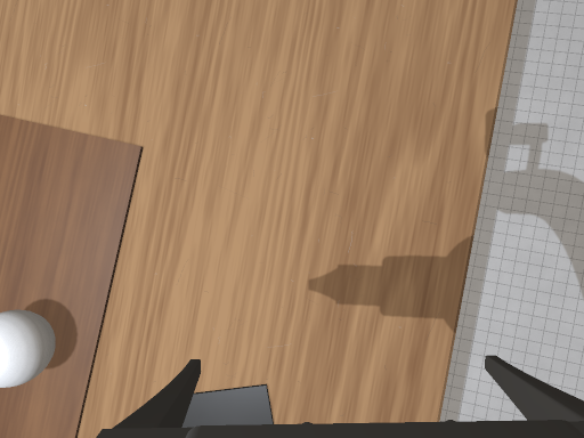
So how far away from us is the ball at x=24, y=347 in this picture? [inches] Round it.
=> around 10 inches
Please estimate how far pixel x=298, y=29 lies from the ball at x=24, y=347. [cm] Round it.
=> around 26 centimeters
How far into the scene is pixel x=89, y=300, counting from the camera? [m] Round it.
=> around 0.29 meters
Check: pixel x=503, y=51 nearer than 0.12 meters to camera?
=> no
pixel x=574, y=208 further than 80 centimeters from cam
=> yes
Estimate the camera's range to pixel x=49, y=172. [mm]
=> around 292 millimeters
